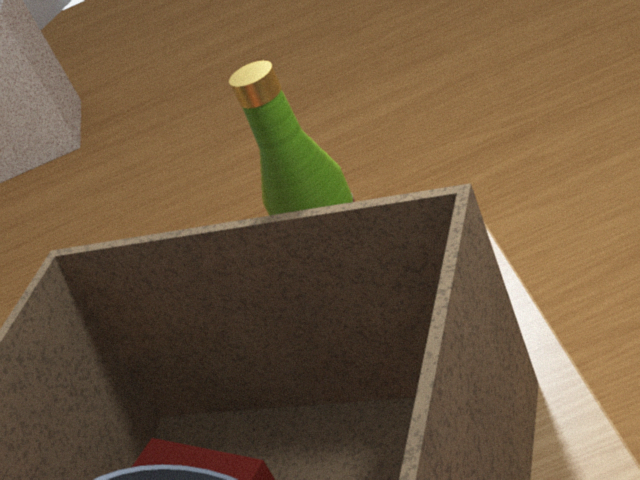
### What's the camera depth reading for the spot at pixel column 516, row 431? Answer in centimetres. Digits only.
60

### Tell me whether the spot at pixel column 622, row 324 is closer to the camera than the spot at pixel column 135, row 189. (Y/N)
Y

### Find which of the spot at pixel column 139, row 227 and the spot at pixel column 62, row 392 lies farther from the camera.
spot at pixel column 139, row 227

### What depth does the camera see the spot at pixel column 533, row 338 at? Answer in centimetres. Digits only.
70

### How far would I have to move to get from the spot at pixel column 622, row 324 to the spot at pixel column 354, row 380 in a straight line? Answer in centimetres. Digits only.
138

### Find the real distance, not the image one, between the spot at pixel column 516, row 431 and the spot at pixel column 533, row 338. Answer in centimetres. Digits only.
12

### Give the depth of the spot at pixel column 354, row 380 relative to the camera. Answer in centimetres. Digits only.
70

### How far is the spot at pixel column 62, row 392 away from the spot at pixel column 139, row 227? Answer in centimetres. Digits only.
229

